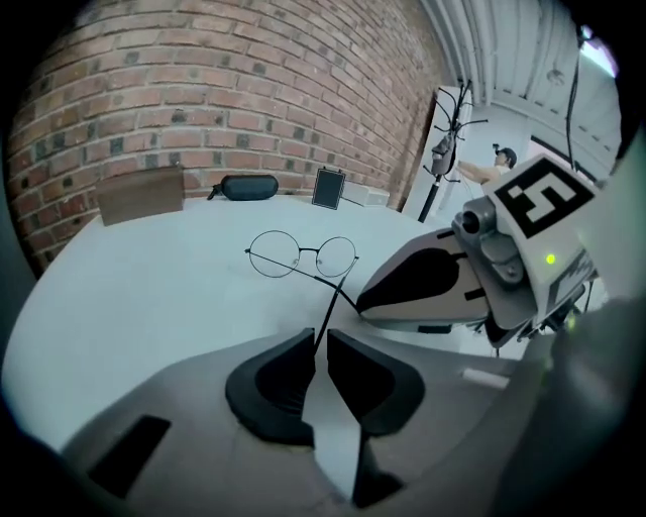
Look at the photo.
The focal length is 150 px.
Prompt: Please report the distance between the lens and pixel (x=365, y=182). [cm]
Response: Approximately 84.4 cm.

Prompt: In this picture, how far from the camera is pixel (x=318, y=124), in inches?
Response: Approximately 18.7 in.

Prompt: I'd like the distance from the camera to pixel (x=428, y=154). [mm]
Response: Approximately 988 mm.

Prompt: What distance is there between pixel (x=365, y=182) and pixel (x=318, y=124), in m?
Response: Approximately 0.463 m.

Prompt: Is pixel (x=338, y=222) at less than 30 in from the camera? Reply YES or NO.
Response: YES.

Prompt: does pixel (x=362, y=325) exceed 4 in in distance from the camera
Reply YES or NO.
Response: YES.

